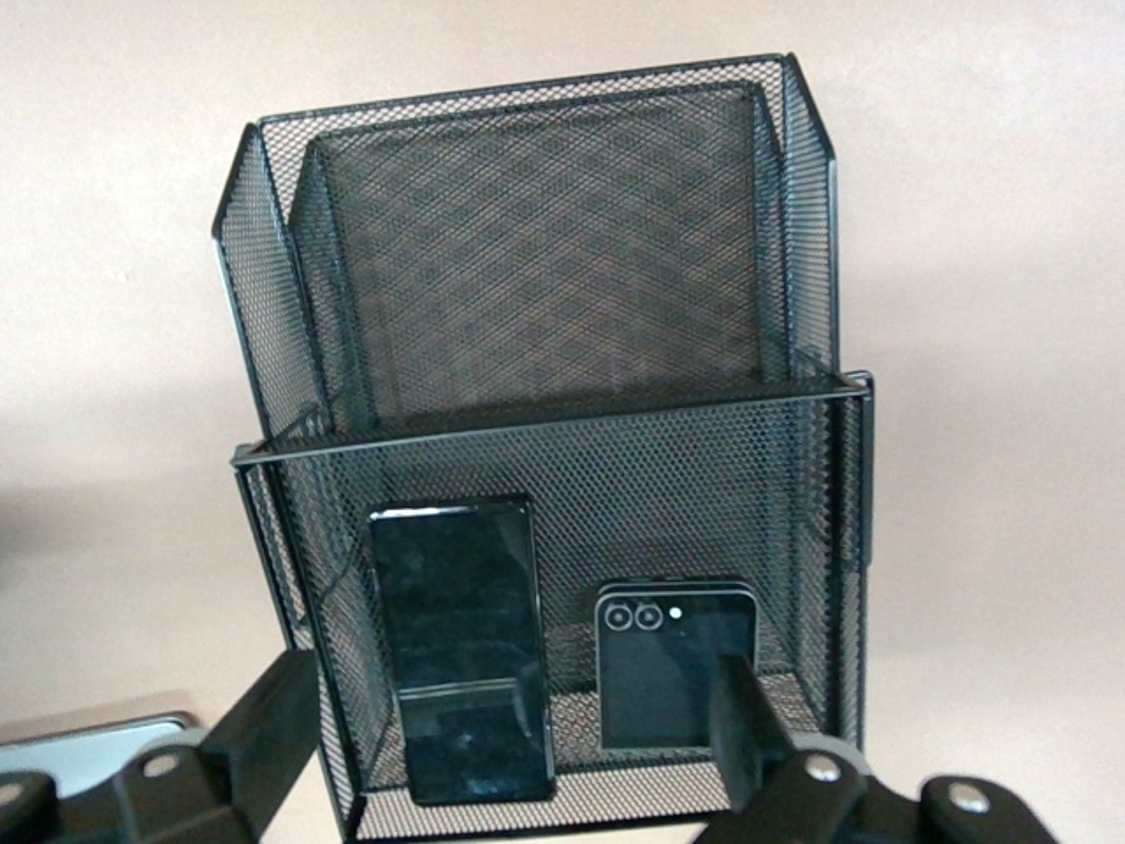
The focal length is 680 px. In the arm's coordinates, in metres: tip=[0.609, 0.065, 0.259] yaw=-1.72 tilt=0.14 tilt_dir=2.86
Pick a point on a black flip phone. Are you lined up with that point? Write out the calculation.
Black flip phone: at (672, 669)
Spot straight below the gripper: (552, 412)
Offset right in the picture ≈ 0.056 m
Offset up in the picture ≈ -0.084 m
Picture right, in the arm's axes = (cos(yaw), sin(yaw)) = (cos(-1.72), sin(-1.72)) = (-0.149, -0.989)
Picture up, in the arm's axes = (-sin(yaw), cos(yaw)) = (0.989, -0.149)
Move = offset right × picture right + offset up × picture up = 0.056 × (-0.149, -0.989) + (-0.084) × (0.989, -0.149) = (-0.091, -0.043) m
Target = tip + move = (0.609, 0.065) + (-0.091, -0.043) = (0.518, 0.022) m
Length of the move = √((-0.091)² + (-0.043)²) = 0.101 m
Lined up (within 0.02 m)? 0.101 ≥ 0.02, so no
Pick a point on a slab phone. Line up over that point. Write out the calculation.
Slab phone: at (459, 647)
Spot straight below the gripper: (552, 412)
Offset right in the picture ≈ -0.042 m
Offset up in the picture ≈ -0.080 m
Picture right, in the arm's axes = (cos(yaw), sin(yaw)) = (cos(-1.72), sin(-1.72)) = (-0.149, -0.989)
Picture up, in the arm's axes = (-sin(yaw), cos(yaw)) = (0.989, -0.149)
Move = offset right × picture right + offset up × picture up = -0.042 × (-0.149, -0.989) + (-0.080) × (0.989, -0.149) = (-0.073, 0.053) m
Target = tip + move = (0.609, 0.065) + (-0.073, 0.053) = (0.536, 0.118) m
Length of the move = √((-0.073)² + 0.053²) = 0.090 m
Already lined up (within 0.02 m)? 0.090 ≥ 0.02, so no
